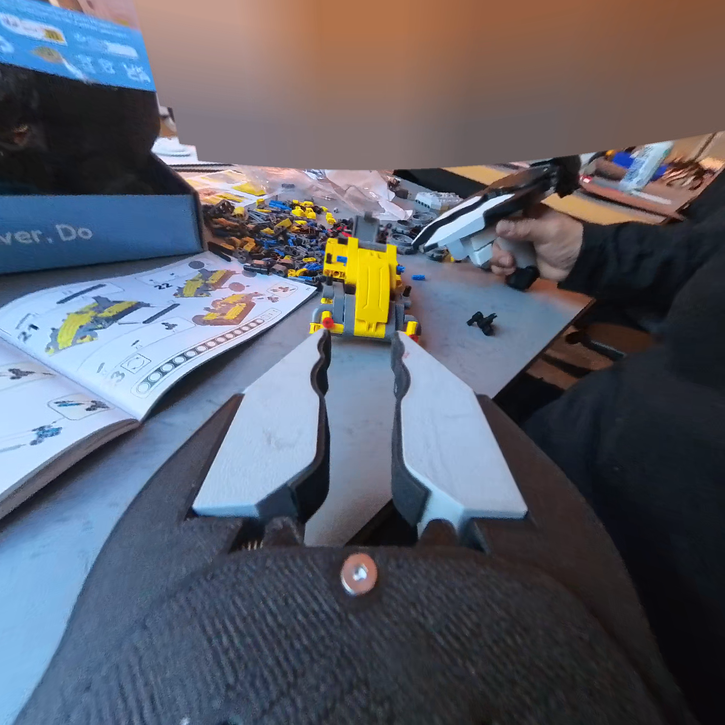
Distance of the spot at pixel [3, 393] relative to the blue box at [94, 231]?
approx. 16.1 centimetres

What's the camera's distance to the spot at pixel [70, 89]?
approx. 22.8 centimetres

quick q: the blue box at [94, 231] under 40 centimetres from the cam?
yep

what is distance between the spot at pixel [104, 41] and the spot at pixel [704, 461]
approx. 41.4 centimetres

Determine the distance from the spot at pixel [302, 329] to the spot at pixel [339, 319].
approx. 3.6 centimetres

